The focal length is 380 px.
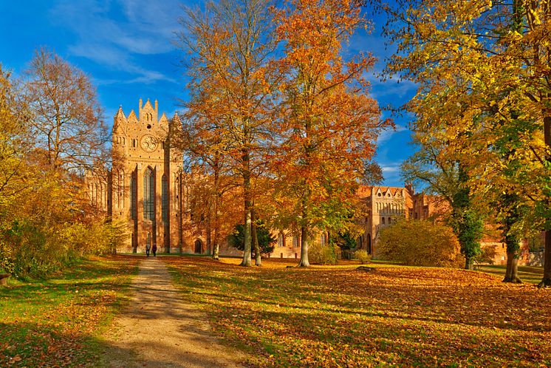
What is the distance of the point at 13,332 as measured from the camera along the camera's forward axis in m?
7.40

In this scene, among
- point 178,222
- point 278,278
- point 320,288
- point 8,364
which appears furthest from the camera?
point 178,222

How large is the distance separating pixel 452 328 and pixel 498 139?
16.8ft

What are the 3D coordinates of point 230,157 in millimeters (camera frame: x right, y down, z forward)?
(-2417, -1418, 20703)

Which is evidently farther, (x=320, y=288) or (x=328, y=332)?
(x=320, y=288)

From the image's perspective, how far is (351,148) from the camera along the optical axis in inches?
743

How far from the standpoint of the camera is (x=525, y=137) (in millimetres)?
10500

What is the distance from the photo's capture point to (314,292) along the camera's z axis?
13055mm

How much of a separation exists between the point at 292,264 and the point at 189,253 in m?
32.1

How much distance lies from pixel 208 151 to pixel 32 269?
961 centimetres

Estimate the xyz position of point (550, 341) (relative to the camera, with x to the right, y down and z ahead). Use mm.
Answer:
(5533, 3156, 7699)

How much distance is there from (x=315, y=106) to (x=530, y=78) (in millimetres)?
11511

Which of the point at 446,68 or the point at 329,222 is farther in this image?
the point at 329,222

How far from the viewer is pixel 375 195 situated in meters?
70.9

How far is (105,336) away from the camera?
749 cm

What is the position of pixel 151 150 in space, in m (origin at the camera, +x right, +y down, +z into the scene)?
(-20.26, -5.47, 62.31)

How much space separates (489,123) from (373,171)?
35.8 feet

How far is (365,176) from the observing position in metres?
25.1

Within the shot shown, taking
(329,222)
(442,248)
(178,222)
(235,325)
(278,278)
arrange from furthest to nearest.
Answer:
(178,222), (442,248), (329,222), (278,278), (235,325)

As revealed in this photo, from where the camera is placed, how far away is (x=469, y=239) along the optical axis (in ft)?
88.8

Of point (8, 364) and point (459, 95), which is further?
point (459, 95)

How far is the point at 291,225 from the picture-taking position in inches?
1035

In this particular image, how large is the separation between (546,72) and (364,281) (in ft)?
33.9
